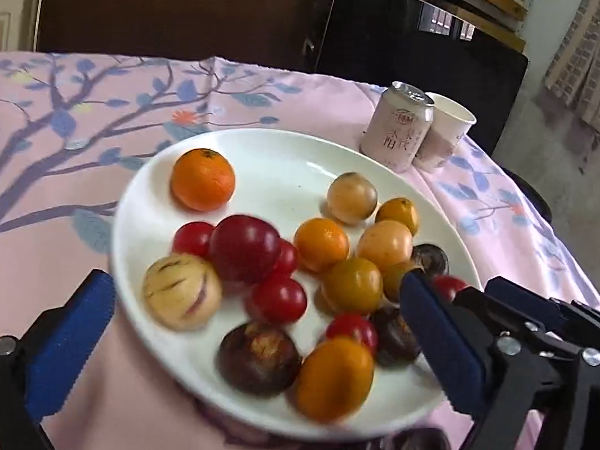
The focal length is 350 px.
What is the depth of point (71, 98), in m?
0.336
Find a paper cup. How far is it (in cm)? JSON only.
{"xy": [454, 119], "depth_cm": 35.0}
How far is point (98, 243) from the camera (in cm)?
20.9
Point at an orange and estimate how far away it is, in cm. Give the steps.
Location: (204, 180)
Opposite edges: (172, 170), (233, 189)
Apparent span = sqrt((233 - 172)**2 + (189 - 170)**2) = 64 px
True span ~ 4.5 cm
Depth = focal length * true span / apparent span = 350 * 4.5 / 64 = 24.6 cm
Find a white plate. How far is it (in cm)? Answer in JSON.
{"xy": [285, 173], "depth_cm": 30.7}
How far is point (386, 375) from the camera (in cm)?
17.2
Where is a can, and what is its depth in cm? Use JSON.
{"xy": [404, 114], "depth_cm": 33.9}
